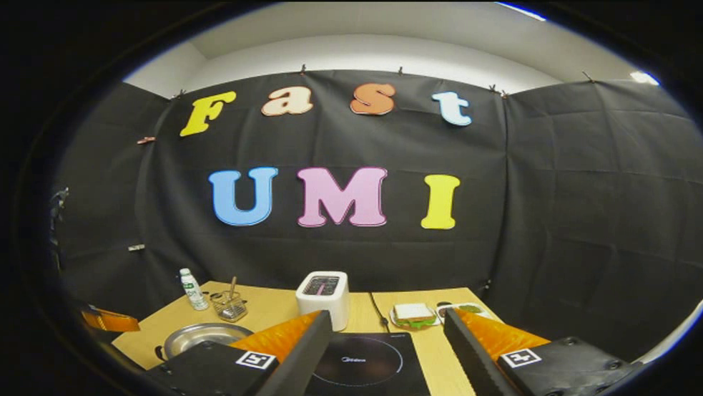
Depth estimate for the cooktop seen at 365,383, please. ~25.8 centimetres
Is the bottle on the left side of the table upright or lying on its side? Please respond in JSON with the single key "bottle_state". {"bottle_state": "upright"}
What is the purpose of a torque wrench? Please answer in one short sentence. A torque wrench is used to tighten a fastener to a specified torque.
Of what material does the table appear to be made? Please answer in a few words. Light-coloured wood
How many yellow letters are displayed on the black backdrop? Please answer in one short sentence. There are two yellow letters on the backdrop.
how far away is the spot at pixel 332,215 from the camera in this shot ~91.6 centimetres
